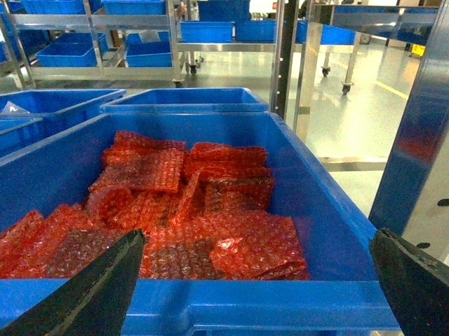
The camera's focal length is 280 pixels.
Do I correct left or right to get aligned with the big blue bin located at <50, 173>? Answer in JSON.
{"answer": "left"}
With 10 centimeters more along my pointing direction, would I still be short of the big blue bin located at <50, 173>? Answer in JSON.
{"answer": true}
